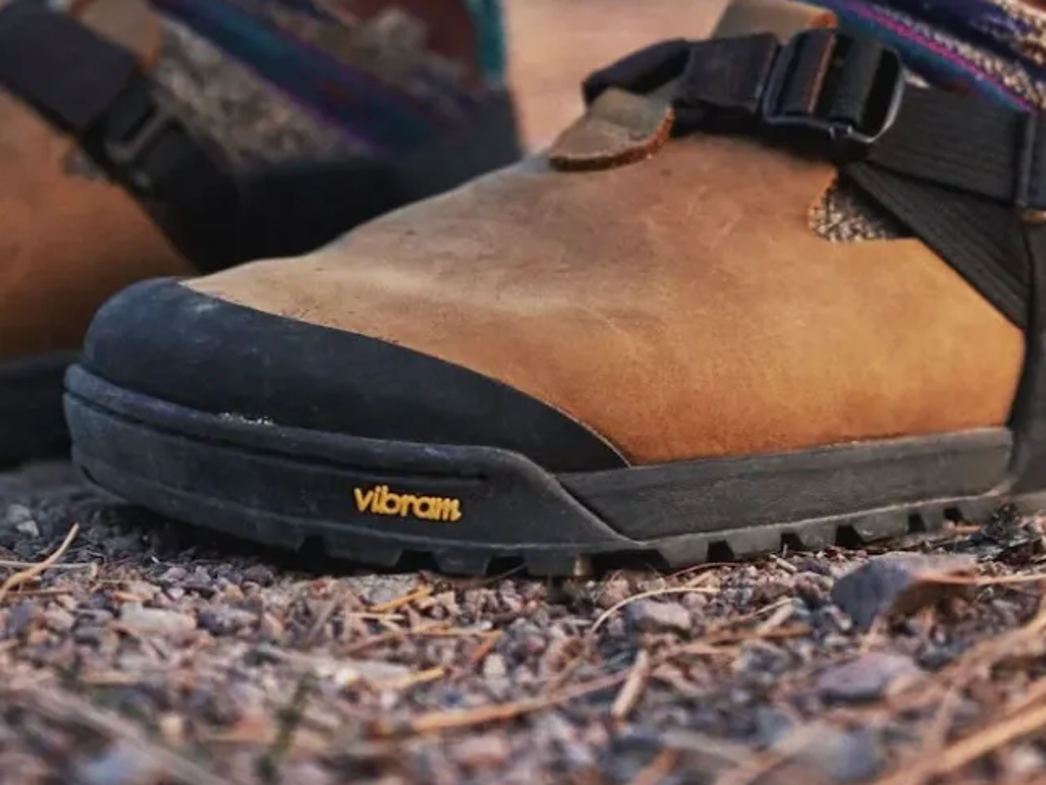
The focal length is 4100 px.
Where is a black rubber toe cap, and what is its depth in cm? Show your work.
Location: (318, 381)
Edge pixels: (96, 326), (623, 456)
Apparent span = √((623 − 96)² + (456 − 326)²) = 543 px
True span ≈ 10.8 cm
Depth = focal length × true span / apparent span = 4100 × 10.8 / 543 = 81.5 cm
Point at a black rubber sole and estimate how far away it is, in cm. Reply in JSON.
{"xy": [651, 503], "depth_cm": 81.8}
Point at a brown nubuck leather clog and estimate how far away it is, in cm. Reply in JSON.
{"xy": [709, 333], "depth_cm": 83.3}
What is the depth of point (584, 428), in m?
0.81
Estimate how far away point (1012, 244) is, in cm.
87.0
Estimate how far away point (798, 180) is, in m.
0.87
